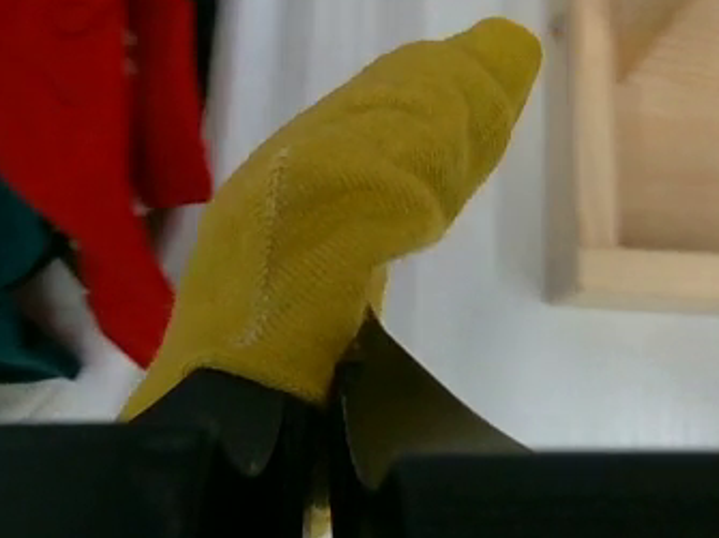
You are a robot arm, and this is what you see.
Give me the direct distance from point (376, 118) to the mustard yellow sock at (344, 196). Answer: 1.4 centimetres
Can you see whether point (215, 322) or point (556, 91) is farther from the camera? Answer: Point (556, 91)
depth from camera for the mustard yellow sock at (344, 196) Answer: 9.9 centimetres
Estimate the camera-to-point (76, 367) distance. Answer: 30.2 centimetres
